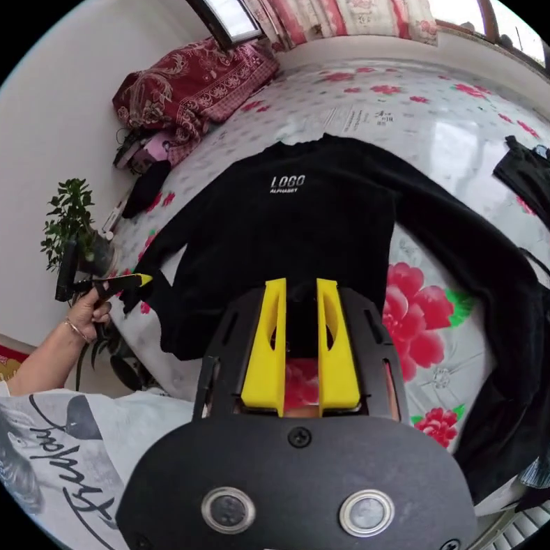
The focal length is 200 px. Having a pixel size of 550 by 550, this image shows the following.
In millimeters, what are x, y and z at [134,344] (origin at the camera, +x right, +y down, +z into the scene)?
(-520, 242, 587)

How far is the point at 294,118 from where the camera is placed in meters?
0.754

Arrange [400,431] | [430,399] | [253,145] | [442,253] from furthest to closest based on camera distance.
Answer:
[253,145], [442,253], [430,399], [400,431]

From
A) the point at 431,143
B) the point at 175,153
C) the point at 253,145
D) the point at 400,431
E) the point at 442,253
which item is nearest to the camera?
the point at 400,431

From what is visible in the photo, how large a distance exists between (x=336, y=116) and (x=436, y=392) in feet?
3.197

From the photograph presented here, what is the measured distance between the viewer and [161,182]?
101.7 cm

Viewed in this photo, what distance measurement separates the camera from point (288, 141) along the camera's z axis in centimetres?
67.2

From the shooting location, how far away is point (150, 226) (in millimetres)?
853

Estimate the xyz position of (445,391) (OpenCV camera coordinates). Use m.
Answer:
(0.289, 0.197, 0.214)

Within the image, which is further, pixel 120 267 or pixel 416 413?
pixel 120 267

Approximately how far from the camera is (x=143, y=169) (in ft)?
3.653

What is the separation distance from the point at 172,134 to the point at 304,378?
1463mm

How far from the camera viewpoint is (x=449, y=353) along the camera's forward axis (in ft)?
0.774

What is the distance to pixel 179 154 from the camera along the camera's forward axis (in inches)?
41.95

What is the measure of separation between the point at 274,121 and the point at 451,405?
1.200m

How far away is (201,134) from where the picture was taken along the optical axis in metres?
1.065

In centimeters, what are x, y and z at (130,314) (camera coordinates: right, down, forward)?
(-57.7, 14.4, 65.5)

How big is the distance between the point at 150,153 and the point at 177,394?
4.232 feet

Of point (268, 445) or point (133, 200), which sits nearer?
point (268, 445)

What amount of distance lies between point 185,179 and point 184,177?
0.109 feet

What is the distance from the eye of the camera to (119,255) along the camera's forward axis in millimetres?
932

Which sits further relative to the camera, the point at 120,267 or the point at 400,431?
the point at 120,267

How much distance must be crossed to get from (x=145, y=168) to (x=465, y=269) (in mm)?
1687
